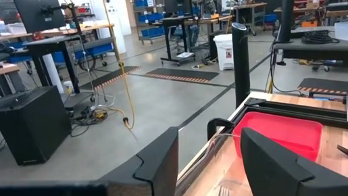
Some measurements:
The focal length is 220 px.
What distance separates the spot at [87, 160] from the camera? Report lengths in m. Just the number.
Answer: 2.00
In terms of depth, which comes first from the camera: the spot at [225, 90] or the spot at [12, 15]?
Answer: spot at [225, 90]
Find the distance between the spot at [38, 37] and the spot at [44, 22]. Report lengths in m. Just the number.
Answer: 0.90
How far off is the spot at [44, 22] from whoever took this picture? Report lengths in m. Just the number.
Answer: 2.63
Verify: the spot at [38, 37] has smaller depth from the camera than the spot at [55, 121].
Answer: no
